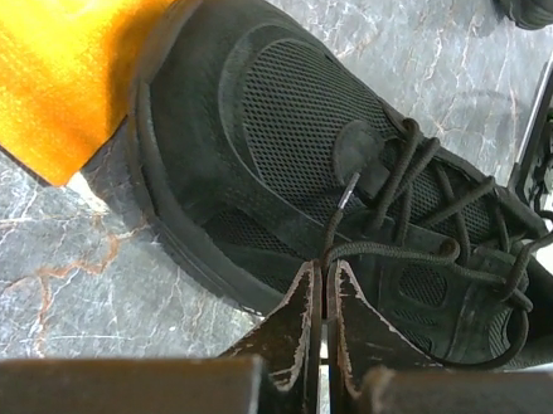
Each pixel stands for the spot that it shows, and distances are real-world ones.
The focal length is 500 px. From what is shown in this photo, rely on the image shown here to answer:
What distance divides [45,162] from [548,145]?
49.8 cm

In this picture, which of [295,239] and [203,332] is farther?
[203,332]

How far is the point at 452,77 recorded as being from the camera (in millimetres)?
377

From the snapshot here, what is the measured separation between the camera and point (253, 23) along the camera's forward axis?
0.517 feet

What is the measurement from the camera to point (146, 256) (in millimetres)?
205

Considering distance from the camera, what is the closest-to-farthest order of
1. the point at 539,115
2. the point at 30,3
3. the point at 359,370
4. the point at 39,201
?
1. the point at 359,370
2. the point at 30,3
3. the point at 39,201
4. the point at 539,115

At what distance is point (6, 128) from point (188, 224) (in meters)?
0.065

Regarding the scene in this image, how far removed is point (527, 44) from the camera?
1.599ft

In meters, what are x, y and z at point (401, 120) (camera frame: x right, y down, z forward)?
(0.050, -0.035, 0.194)

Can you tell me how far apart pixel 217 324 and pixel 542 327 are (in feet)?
0.606

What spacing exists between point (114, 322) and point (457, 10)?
339 mm

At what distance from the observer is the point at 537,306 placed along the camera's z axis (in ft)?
0.902

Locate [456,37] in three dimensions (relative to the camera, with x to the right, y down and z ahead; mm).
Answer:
(143, -135, 378)

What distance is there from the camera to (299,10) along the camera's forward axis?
0.256 metres

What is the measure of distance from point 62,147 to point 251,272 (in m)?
0.081

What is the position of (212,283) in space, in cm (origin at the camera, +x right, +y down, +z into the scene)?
(-2.7, 3.3, 21.5)

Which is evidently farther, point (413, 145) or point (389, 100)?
point (389, 100)

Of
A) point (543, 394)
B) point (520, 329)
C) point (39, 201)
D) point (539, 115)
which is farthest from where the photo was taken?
point (539, 115)

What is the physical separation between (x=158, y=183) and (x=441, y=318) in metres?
0.137

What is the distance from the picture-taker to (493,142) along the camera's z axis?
43.8 cm

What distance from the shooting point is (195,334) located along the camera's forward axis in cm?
22.3

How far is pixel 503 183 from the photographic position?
1.511ft

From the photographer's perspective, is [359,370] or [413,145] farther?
[413,145]
